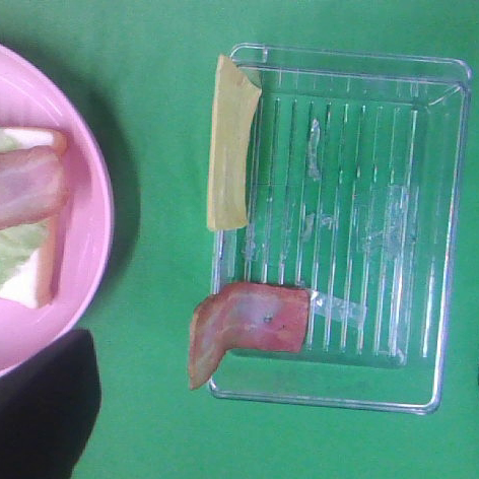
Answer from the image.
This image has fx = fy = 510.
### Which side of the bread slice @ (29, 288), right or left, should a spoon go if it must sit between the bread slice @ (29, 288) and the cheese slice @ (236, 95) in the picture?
right

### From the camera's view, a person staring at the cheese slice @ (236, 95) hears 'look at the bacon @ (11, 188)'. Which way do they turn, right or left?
left

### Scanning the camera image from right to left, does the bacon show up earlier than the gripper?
no

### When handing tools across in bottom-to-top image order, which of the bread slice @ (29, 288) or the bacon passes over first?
the bread slice

